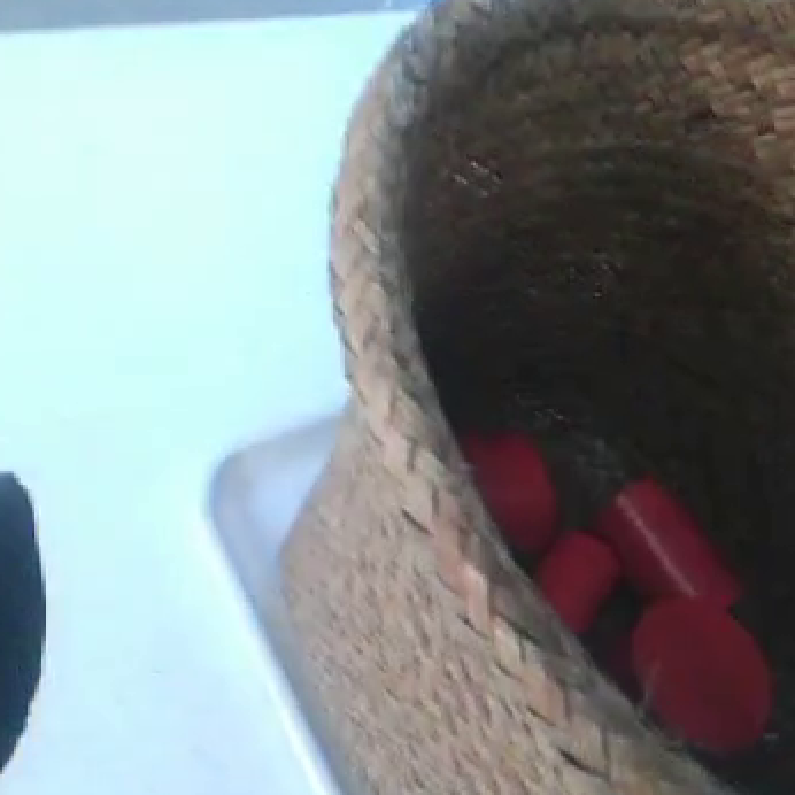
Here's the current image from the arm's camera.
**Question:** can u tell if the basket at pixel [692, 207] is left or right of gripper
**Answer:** right

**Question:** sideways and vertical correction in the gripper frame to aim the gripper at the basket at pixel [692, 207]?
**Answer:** 89 mm right and 57 mm down

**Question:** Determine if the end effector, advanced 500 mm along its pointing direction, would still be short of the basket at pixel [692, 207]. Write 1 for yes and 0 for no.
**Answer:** 0

